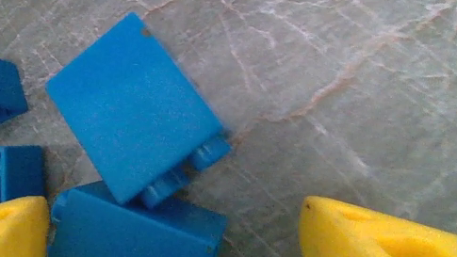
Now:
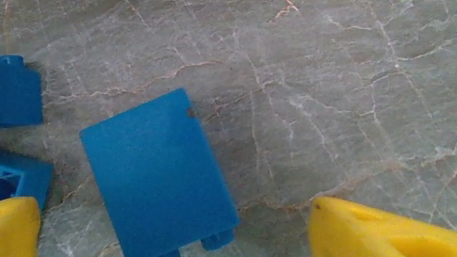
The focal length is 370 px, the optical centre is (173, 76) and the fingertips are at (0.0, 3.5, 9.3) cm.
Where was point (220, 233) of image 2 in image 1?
[208, 143]
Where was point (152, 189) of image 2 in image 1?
[125, 115]
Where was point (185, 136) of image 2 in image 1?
[145, 55]
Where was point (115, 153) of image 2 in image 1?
[82, 92]
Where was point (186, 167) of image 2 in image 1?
[154, 81]
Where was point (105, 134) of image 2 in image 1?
[68, 76]
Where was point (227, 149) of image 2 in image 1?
[213, 76]
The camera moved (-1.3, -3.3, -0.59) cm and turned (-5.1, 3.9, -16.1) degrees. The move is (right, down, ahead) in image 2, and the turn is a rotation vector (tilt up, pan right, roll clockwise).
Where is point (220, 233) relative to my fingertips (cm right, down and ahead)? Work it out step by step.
Same point in image 1: (208, 143)
Lens distortion: small
Without the rotation = (208, 143) rotated by (5.1, -3.9, 16.1) degrees = (168, 113)
Shift in y = 113 - 233 = -120 px
Pixels from centre = 113 - 76 = 37 px
Depth = (focal length · move down - pixels from centre · move ahead) / shift = (370 · (-3.3) - 37 · (-0.59)) / (-120) = (-1221 - (-21.83)) / (-120) = -1199.17 / (-120) = 10.0 cm
Right of the camera = (x - centre x) · depth / focal length = (220 - 173) · 10.0 / 370 = 1.3 cm
Down from the camera = (y - centre y) · depth / focal length = (233 - 76) · 10.0 / 370 = 4.2 cm
Offset = (right, down, depth) - fingertips = (1.3, 4.2, 10.0) - (0.0, 3.5, 9.3) = (1.3, 0.7, 0.7) cm
Between the fingers? yes
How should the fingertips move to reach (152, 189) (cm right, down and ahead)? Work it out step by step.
Same point in image 1: (125, 115)
Lens distortion: small
Without the rotation = (125, 115) rotated by (5.1, -3.9, 16.1) degrees = (95, 64)
Shift in y = 64 - 189 = -125 px
Pixels from centre = 64 - 76 = -12 px
Depth = (focal length · move down - pixels from centre · move ahead) / shift = (370 · (-3.3) - (-12) · (-0.59)) / (-125) = (-1221 - 7.08) / (-125) = -1228.08 / (-125) = 9.8 cm
Right of the camera = (x - centre x) · depth / focal length = (152 - 173) · 9.8 / 370 = -0.6 cm
Down from the camera = (y - centre y) · depth / focal length = (189 - 76) · 9.8 / 370 = 3.0 cm
Offset = (right, down, depth) - fingertips = (-0.6, 3.0, 9.8) - (0.0, 3.5, 9.3) = (-0.6, -0.5, 0.5) cm
Between the fingers? maybe
